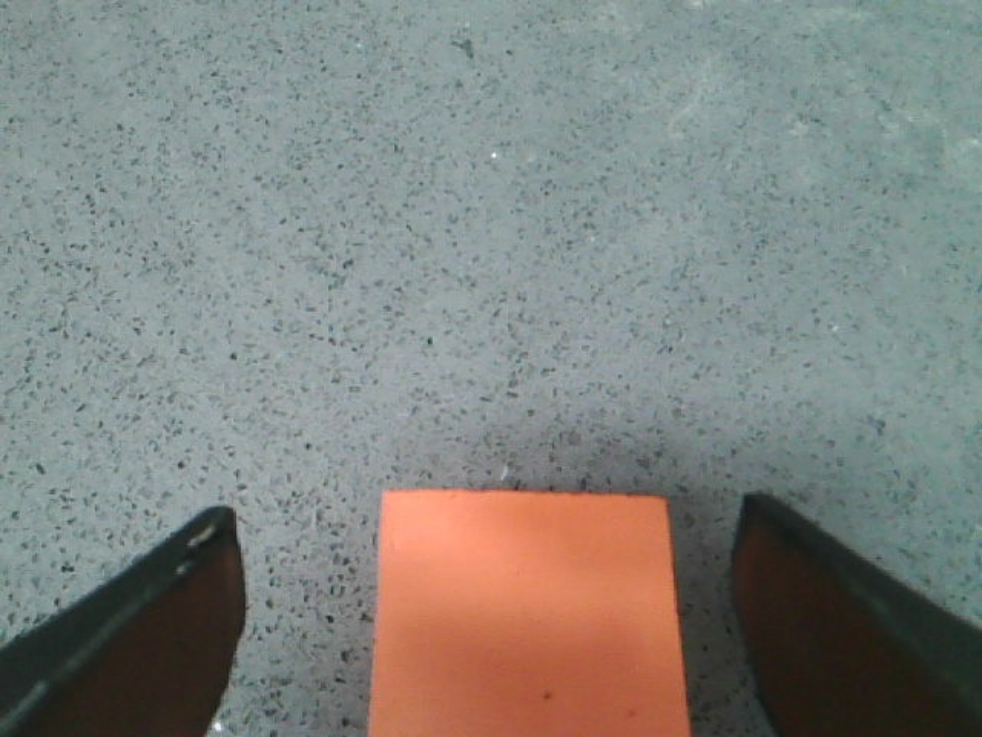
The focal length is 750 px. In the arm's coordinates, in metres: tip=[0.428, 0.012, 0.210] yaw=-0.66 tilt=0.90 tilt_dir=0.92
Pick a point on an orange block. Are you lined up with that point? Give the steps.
Orange block: at (527, 622)
Spot straight below the gripper: (503, 608)
Offset right in the image ~ 0.005 m
Offset up in the image ~ -0.003 m
Image right, in the arm's axes = (cos(yaw), sin(yaw)) = (cos(-0.66), sin(-0.66)) = (0.790, -0.613)
Image up, in the arm's axes = (-sin(yaw), cos(yaw)) = (0.613, 0.790)
Move = offset right * image right + offset up * image up = 0.005 * (0.790, -0.613) + (-0.003) * (0.613, 0.790) = (0.002, -0.005) m
Target = tip + move = (0.428, 0.012) + (0.002, -0.005) = (0.430, 0.007) m
Length of the move = sqrt(0.002**2 + (-0.005)**2) = 0.005 m
Lined up (within 0.02 m)? 0.005 < 0.02, so yes
